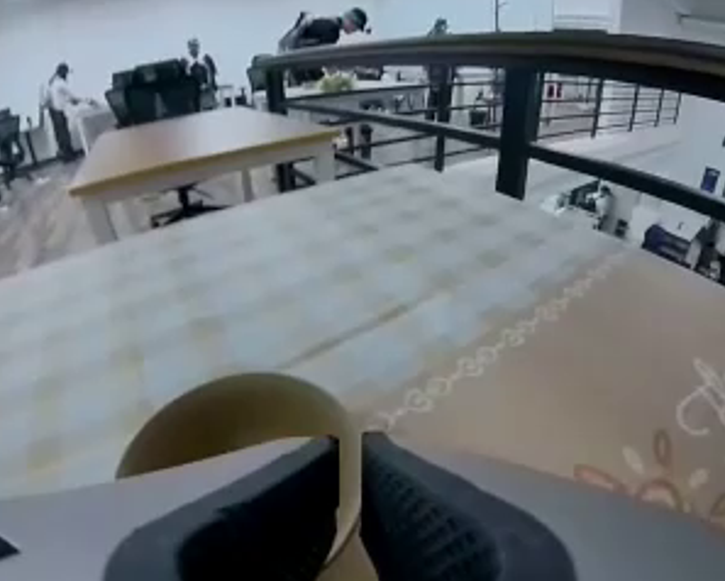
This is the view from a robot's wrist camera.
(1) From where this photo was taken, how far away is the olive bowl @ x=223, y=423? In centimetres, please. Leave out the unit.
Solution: 20.3
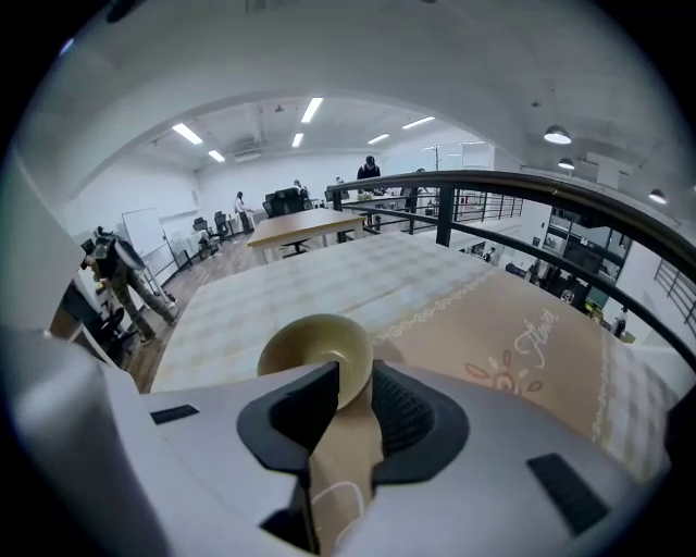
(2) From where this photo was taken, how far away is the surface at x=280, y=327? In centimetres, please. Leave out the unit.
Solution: 26.7
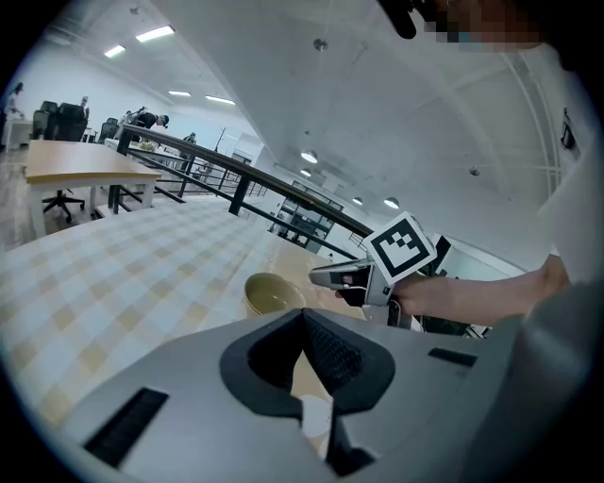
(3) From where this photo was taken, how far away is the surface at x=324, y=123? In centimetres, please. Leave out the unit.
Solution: 321.2
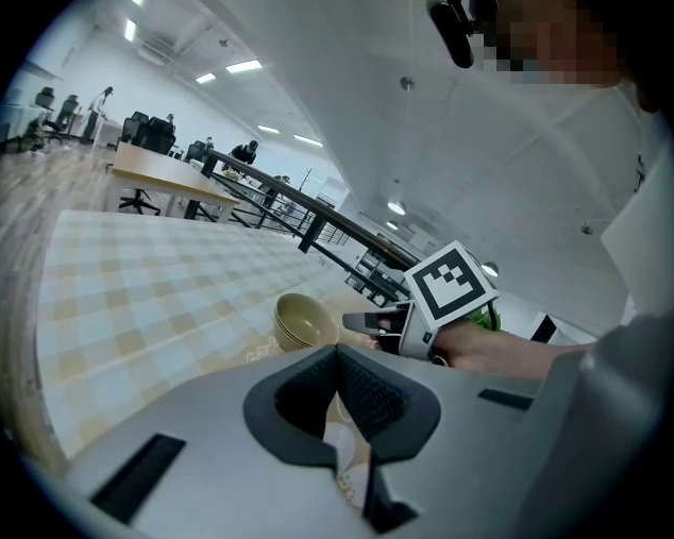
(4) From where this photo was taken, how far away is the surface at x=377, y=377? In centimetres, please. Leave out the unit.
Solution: 6.8
